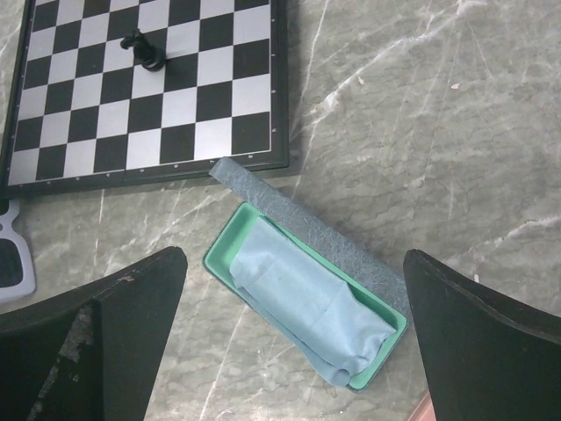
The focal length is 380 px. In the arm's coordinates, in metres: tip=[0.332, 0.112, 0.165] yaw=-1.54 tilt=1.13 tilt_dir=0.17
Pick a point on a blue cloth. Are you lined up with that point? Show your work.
Blue cloth: pixel (300, 296)
Spot straight below the gripper: (333, 272)
Gap right in the image: about -0.043 m
Gap up in the image: about -0.013 m
Image right, in the arm's axes = (cos(yaw), sin(yaw)) = (cos(-1.54), sin(-1.54)) = (0.031, -1.000)
Image up, in the arm's axes = (-sin(yaw), cos(yaw)) = (1.000, 0.031)
Move = gap right * image right + gap up * image up = -0.043 * (0.031, -1.000) + (-0.013) * (1.000, 0.031) = (-0.014, 0.043) m
New position = tip + move = (0.332, 0.112) + (-0.014, 0.043) = (0.318, 0.155) m
Length of the move = sqrt((-0.014)^2 + 0.043^2) = 0.045 m
Lined up (within 0.02 m)? 0.045 >= 0.02, so no
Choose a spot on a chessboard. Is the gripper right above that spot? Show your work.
Chessboard: pixel (114, 125)
Spot straight below the gripper: (333, 272)
Gap right in the image: about -0.225 m
Gap up in the image: about 0.146 m
Image right, in the arm's axes = (cos(yaw), sin(yaw)) = (cos(-1.54), sin(-1.54)) = (0.031, -1.000)
Image up, in the arm's axes = (-sin(yaw), cos(yaw)) = (1.000, 0.031)
Move = gap right * image right + gap up * image up = -0.225 * (0.031, -1.000) + 0.146 * (1.000, 0.031) = (0.139, 0.230) m
New position = tip + move = (0.332, 0.112) + (0.139, 0.230) = (0.471, 0.342) m
Length of the move = sqrt(0.139^2 + 0.230^2) = 0.269 m
Lined up (within 0.02 m)? 0.269 >= 0.02, so no
